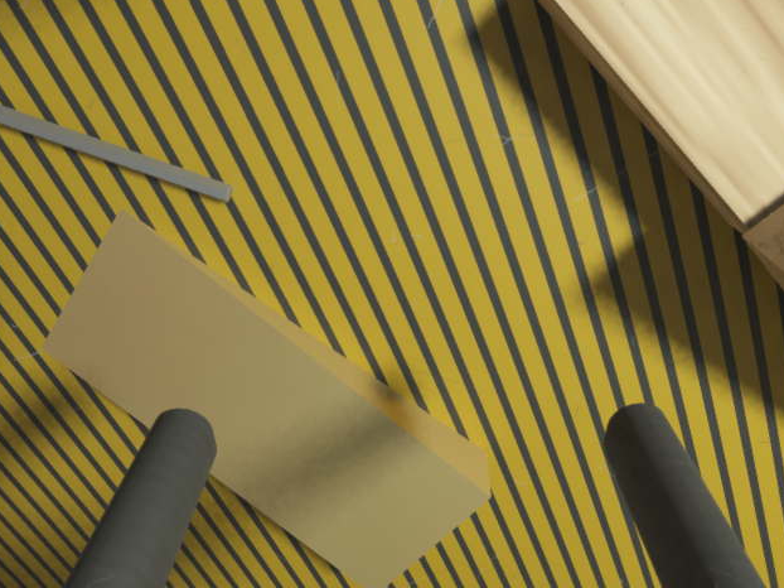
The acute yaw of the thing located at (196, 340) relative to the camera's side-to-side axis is 37°.
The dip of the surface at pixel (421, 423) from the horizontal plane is 90°.
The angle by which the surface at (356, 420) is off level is 8°.
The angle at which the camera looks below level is 64°.
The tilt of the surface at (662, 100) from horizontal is 0°.
